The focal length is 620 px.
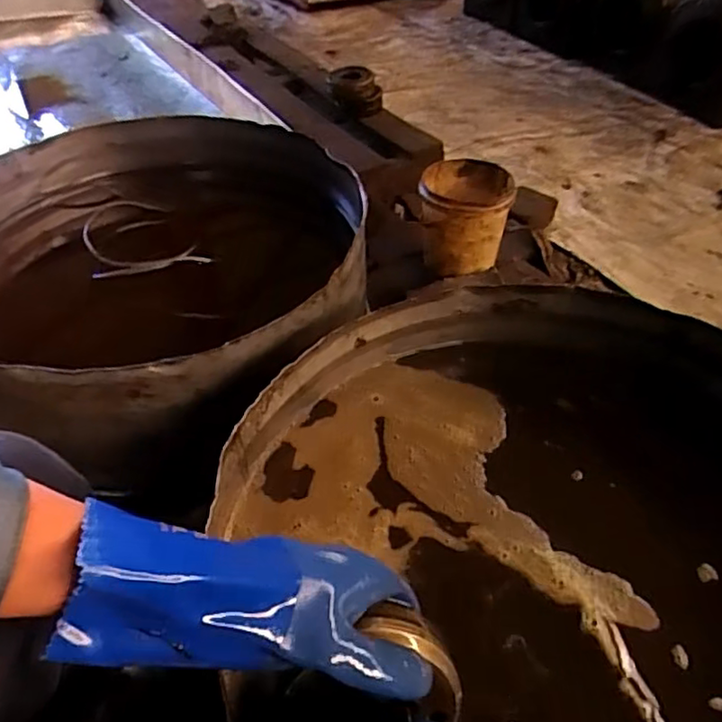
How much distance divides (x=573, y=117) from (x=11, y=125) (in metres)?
1.563

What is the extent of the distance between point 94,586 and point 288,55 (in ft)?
5.374

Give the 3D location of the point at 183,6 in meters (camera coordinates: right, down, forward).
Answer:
(-0.636, -1.268, 2.221)

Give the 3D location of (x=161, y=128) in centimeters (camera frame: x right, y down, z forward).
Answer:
(-30.1, -35.1, 93.6)

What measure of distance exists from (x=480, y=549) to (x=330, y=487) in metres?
0.136

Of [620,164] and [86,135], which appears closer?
[86,135]

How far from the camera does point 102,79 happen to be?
5.248 ft

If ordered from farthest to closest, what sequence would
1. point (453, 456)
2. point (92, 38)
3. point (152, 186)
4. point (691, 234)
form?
point (92, 38) → point (691, 234) → point (152, 186) → point (453, 456)

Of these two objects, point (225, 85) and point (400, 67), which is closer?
point (225, 85)

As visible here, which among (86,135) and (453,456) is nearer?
(453,456)

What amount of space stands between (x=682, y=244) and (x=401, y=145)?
56.3 cm

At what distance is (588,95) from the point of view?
1442 mm

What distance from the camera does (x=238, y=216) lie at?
1021 millimetres

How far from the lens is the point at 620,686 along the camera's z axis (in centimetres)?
42.8

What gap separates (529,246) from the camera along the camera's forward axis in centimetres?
108.1

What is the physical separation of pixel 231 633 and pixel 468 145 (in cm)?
125.7

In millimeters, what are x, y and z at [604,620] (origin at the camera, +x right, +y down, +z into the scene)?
(180, 191, 457)

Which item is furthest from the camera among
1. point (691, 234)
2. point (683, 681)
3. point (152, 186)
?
point (691, 234)

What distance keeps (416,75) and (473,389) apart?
3.969 ft

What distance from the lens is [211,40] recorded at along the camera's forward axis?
1.754 m

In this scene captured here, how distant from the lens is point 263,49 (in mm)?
1657

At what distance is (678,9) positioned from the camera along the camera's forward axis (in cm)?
128.4

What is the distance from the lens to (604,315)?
1.977ft
